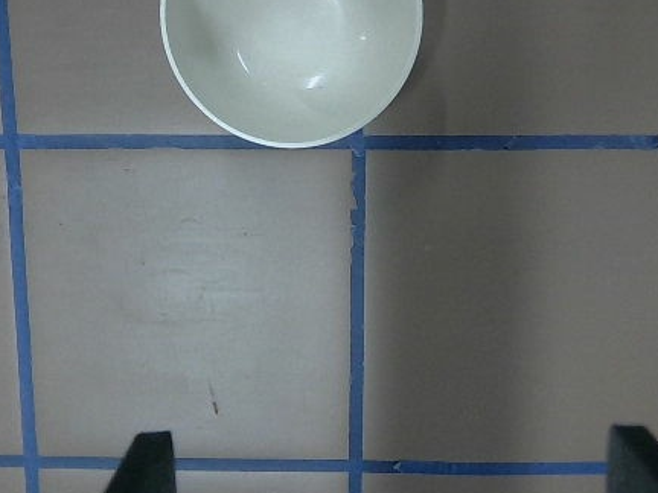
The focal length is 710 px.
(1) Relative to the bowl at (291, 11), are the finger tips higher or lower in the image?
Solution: Lower.
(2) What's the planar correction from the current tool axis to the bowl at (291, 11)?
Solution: Left 4.2 cm, up 14.1 cm.
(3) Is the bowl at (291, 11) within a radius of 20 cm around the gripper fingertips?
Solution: No.
